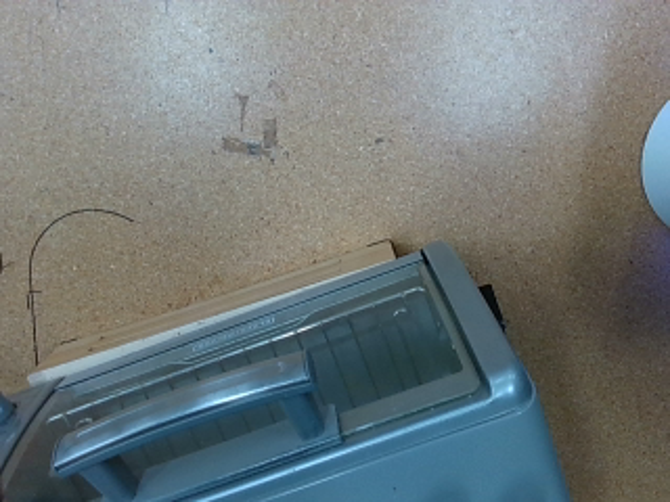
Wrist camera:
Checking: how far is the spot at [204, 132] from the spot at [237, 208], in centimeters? 6.6 cm.
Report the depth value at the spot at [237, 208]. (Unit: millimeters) 534 mm.
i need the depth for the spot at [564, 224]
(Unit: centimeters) 53.7 cm.
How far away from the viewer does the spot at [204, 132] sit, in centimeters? 52.0 cm.
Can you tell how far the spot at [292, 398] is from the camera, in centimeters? 30.2 cm.
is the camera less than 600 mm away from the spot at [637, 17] Yes.
